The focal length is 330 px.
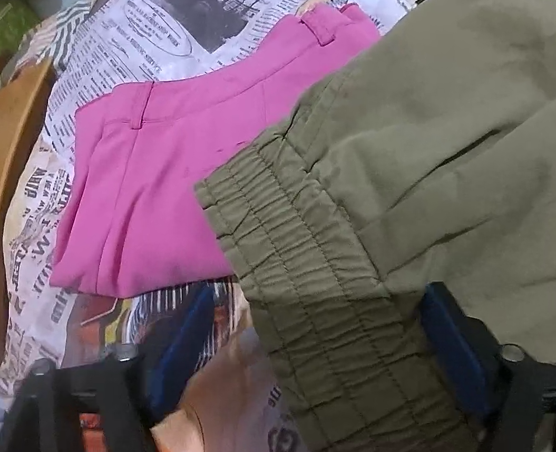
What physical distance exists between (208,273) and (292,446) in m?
0.096

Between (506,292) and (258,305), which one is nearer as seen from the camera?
(506,292)

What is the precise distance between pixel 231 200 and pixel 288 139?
0.037m

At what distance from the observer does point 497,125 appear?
9.0cm

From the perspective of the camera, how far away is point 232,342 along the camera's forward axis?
0.451 feet

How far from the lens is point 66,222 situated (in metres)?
0.192

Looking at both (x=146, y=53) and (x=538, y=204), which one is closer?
(x=538, y=204)

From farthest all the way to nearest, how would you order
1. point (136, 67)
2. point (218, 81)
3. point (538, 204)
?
point (136, 67), point (218, 81), point (538, 204)

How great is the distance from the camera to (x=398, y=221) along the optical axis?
0.103 meters

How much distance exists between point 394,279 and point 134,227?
146 mm

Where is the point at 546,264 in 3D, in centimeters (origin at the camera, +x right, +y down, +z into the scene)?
(8.5, 1.4, 7.7)

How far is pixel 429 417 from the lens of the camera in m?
0.079

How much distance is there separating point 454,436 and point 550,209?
80mm

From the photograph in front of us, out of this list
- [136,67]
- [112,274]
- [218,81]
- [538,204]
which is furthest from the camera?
[136,67]

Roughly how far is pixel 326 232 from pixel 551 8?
0.155 metres

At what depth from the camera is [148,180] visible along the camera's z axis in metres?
0.192

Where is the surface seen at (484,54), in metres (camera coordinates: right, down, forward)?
(0.085, -0.072, 0.101)

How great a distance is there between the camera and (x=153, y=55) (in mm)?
260

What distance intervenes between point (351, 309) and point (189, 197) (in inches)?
4.54

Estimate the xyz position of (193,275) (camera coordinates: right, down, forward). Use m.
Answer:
(-0.047, 0.027, 0.172)

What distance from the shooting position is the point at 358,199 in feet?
0.369

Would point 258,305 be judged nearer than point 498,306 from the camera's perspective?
No

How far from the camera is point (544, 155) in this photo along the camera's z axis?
0.259 feet
